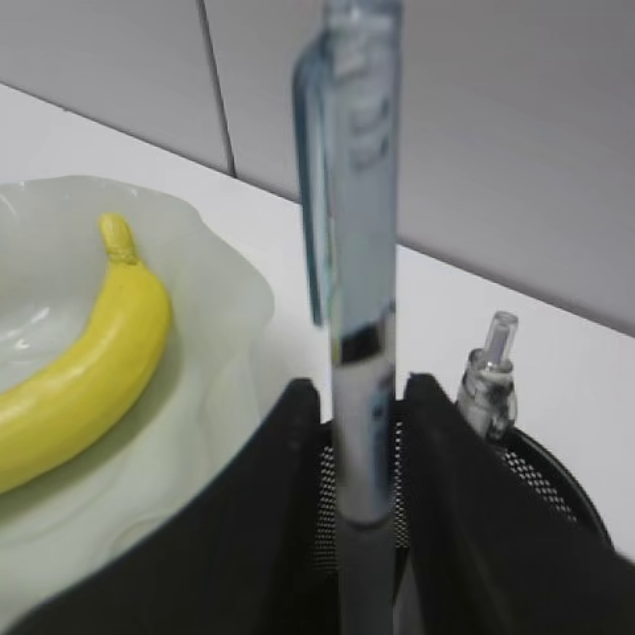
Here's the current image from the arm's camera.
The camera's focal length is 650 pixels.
(1) Is the banana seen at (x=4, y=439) leftward or rightward of the gripper?
Solution: To bring the tool in line with the banana, nudge it left.
(2) How far past the fingertips, in the pointing direction, is the banana? A rough figure will do.
Solution: The approach-axis offset between the TCP and the banana is 0.08 meters.
